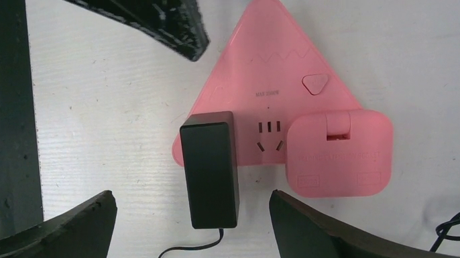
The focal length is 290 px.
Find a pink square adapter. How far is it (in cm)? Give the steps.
Position in the image: (304, 127)
Endpoints: (225, 49), (370, 194)
Apparent span = √((370 − 225)² + (194 − 49)²) = 205 px
Actual span ≈ 14.0 cm
Depth = focal length × actual span / apparent span = 290 × 14.0 / 205 = 19.8 cm
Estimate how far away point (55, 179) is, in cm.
28.8
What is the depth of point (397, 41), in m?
0.22
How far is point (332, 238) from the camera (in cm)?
8.5
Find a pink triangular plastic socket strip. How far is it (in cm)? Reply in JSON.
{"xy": [275, 83], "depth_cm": 20.2}
